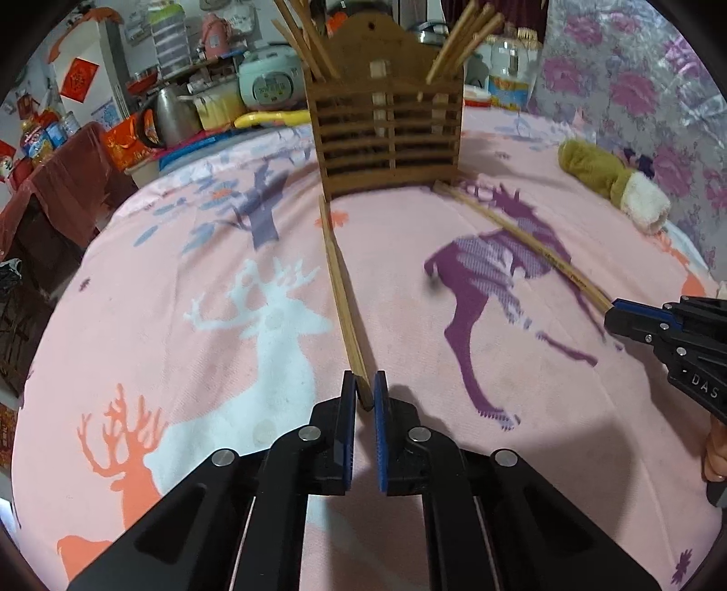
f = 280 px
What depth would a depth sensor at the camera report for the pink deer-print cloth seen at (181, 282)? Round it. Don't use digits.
nineteen centimetres

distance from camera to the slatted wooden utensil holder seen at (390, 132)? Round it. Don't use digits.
twenty-two centimetres

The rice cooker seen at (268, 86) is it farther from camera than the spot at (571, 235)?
yes

